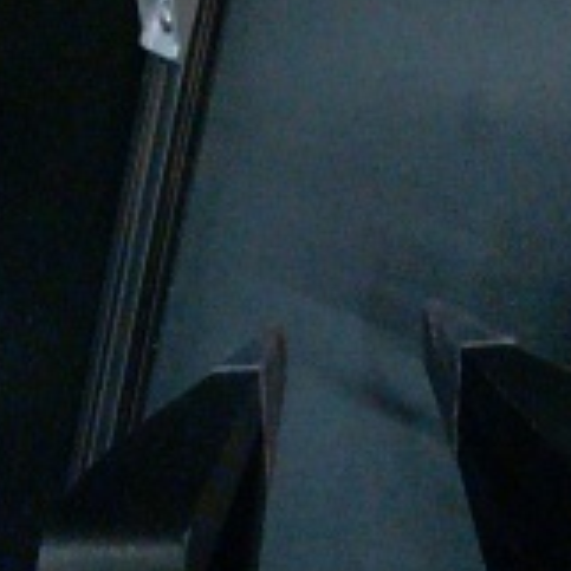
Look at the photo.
camera-to-pixel 324,37 distance	0.219 m
depth at pixel 558,381	0.094 m
pixel 154,523 to pixel 558,381 straight line	0.069 m
pixel 388,40 depth from viewpoint	0.210 m
depth of pixel 193,562	0.075 m
more remote of pixel 154,523 and pixel 462,147	Pixel 462,147
pixel 193,352 camera range	0.243 m
